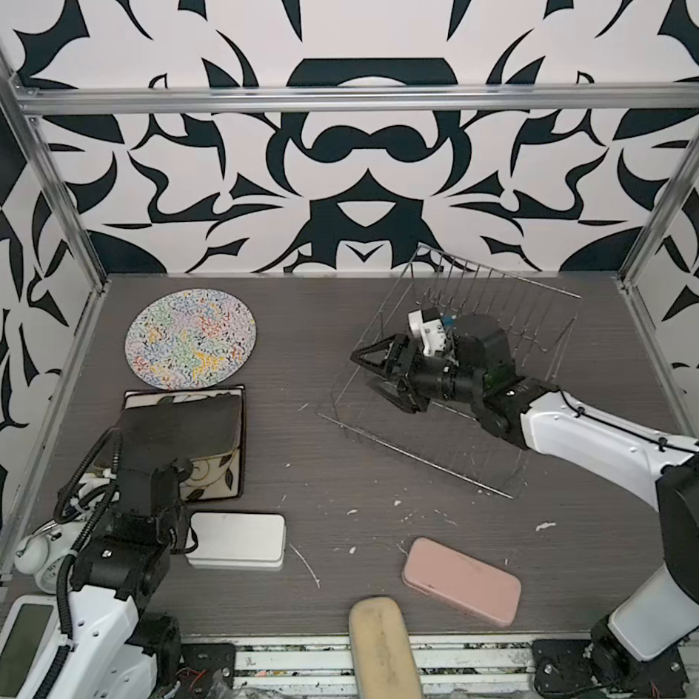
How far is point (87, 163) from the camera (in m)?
1.06
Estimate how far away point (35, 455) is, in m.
1.02
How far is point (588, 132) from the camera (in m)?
1.04
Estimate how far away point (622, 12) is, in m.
0.87
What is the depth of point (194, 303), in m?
1.19
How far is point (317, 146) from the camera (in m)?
1.05
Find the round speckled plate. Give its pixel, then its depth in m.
(183, 339), 1.128 m
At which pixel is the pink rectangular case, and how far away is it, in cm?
(489, 591), 80.2 cm
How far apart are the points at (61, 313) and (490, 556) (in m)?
0.93
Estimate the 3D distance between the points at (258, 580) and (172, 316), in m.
0.56
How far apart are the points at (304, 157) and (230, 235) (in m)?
0.25
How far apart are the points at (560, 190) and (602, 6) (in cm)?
35.1
